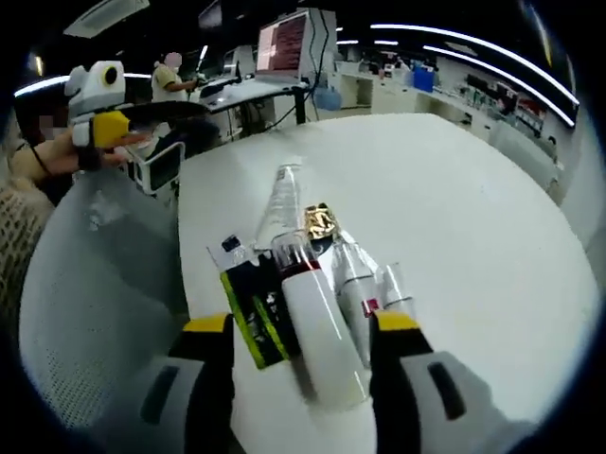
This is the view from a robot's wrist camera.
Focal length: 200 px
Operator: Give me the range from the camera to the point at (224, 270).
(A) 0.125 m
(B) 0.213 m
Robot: B
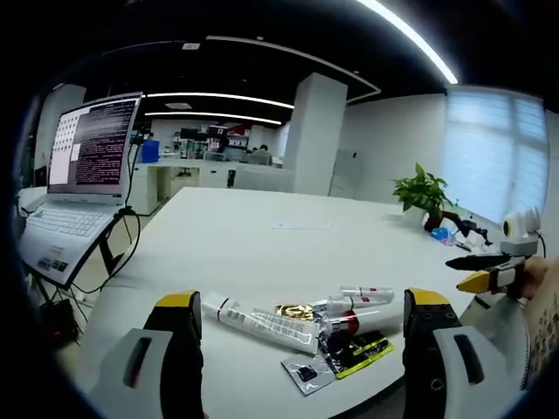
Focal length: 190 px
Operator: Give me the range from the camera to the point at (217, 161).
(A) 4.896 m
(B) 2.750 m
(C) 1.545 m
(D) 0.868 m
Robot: B
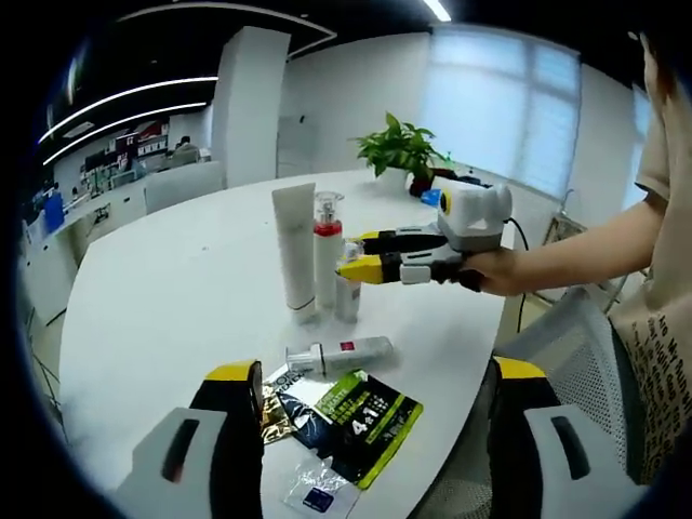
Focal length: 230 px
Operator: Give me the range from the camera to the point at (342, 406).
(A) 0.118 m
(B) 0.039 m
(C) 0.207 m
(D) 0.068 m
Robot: C
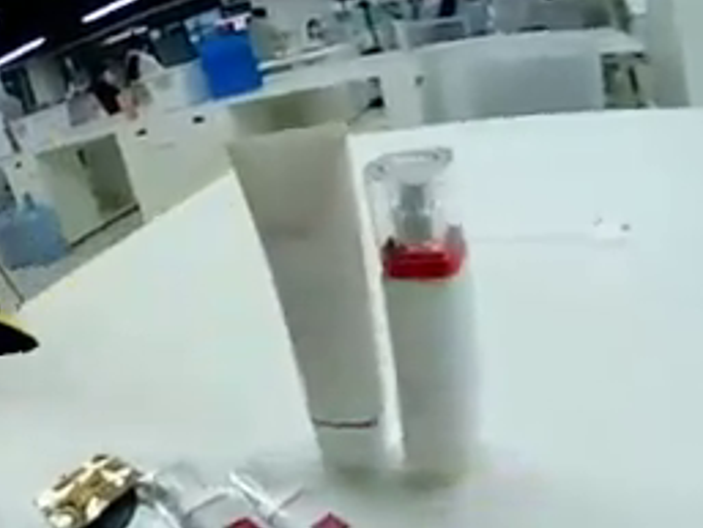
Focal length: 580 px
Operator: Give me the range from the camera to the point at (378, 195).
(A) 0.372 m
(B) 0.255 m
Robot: B
